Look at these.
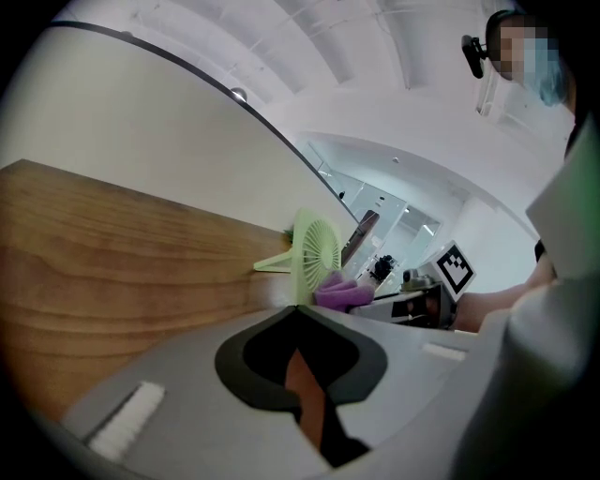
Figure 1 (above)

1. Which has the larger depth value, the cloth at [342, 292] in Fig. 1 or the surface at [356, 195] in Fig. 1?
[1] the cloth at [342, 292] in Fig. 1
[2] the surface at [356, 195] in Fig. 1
2
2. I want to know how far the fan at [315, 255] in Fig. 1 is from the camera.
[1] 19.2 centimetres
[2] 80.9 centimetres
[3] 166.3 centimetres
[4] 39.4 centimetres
1
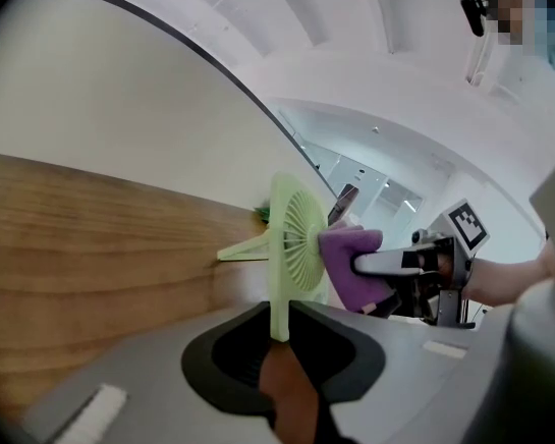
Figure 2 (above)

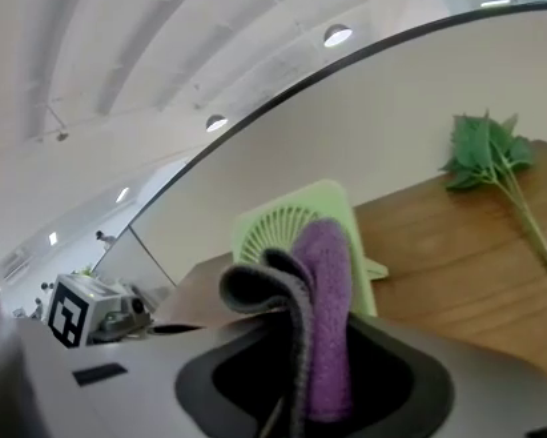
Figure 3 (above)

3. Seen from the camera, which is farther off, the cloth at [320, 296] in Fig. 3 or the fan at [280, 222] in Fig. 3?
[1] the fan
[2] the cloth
1
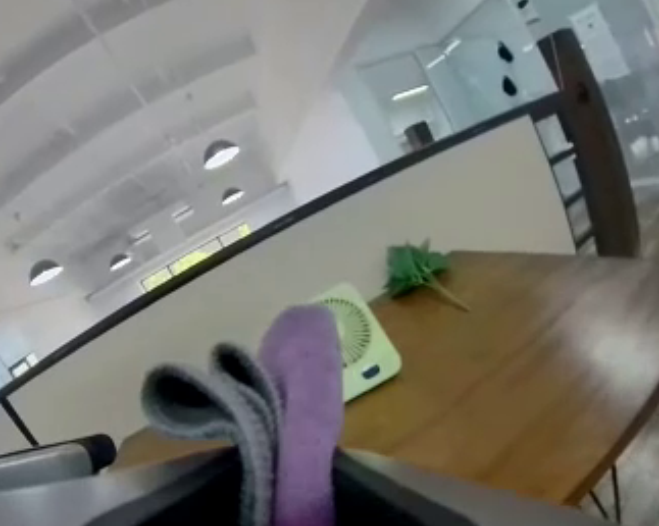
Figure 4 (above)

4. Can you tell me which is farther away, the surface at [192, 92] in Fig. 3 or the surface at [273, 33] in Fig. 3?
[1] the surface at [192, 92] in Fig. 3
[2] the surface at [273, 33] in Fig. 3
1
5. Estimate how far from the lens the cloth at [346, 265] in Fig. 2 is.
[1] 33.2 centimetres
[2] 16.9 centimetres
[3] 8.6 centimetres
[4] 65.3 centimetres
2
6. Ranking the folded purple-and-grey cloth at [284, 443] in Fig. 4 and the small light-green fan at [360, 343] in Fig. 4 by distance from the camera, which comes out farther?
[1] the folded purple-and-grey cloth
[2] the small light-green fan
2
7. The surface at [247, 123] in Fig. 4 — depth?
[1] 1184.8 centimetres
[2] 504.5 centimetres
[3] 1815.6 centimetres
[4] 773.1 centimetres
2
